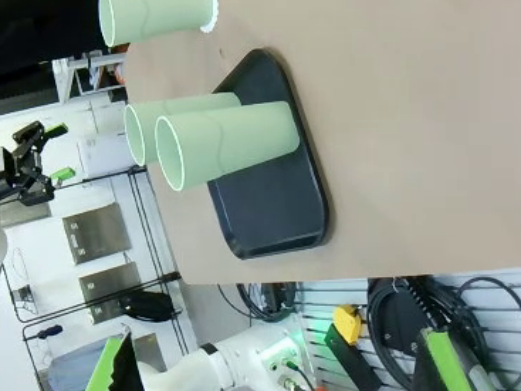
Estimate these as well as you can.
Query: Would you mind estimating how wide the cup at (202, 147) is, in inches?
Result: ~2.8 inches
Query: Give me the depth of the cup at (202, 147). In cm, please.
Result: ~54.6 centimetres
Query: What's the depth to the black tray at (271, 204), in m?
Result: ~0.731 metres
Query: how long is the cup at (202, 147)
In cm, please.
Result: ~16.9 centimetres
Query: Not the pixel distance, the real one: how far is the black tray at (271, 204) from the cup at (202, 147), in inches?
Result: ~8.2 inches
